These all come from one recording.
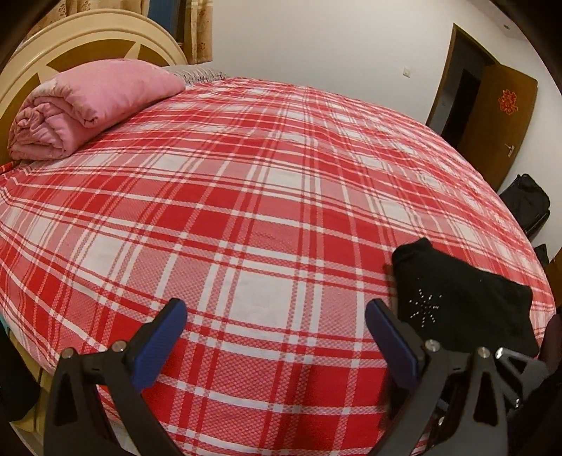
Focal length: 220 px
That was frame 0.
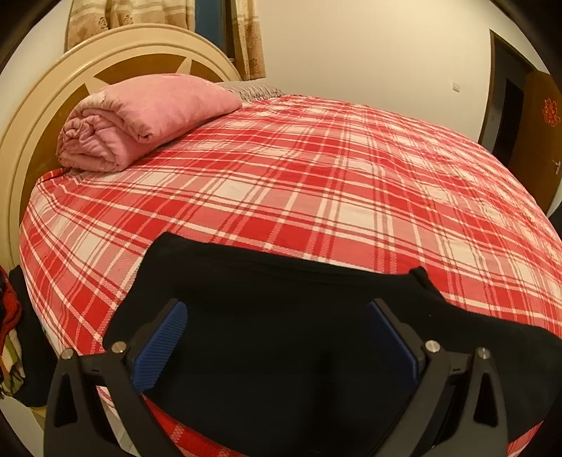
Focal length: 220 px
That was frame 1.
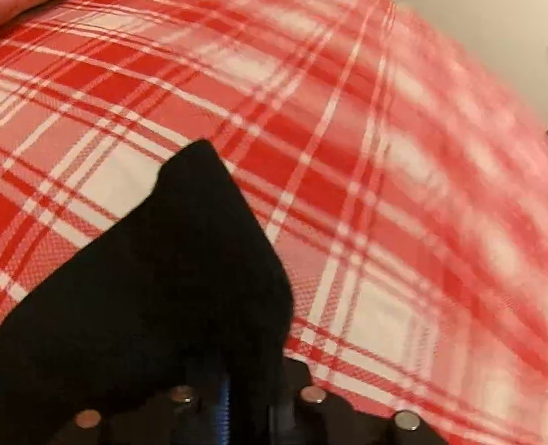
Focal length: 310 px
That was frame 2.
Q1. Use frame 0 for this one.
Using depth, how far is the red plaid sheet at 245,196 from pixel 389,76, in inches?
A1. 94.5 inches

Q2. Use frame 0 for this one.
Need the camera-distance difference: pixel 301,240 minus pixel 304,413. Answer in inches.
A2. 3.6 inches

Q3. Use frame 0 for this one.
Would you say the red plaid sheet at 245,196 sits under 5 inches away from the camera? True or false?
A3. false

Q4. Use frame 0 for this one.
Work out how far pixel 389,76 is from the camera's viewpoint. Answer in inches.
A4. 59.2 inches

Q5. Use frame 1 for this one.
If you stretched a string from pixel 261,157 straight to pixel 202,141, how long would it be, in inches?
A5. 8.0 inches

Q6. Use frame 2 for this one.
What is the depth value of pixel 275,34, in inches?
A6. 11.8 inches

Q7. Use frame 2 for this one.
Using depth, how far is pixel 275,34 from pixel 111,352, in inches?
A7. 13.3 inches

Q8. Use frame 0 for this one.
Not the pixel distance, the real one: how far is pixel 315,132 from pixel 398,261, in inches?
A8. 14.9 inches

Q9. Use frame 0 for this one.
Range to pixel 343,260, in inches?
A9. 7.9 inches

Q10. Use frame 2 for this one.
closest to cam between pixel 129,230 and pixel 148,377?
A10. pixel 148,377

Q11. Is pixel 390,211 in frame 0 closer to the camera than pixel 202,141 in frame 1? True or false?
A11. true

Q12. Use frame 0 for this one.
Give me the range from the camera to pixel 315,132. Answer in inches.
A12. 17.7 inches

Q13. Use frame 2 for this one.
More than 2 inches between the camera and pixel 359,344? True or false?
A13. true

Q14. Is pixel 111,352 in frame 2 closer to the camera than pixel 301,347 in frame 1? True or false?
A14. true

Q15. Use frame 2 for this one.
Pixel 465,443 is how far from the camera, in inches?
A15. 5.6 inches

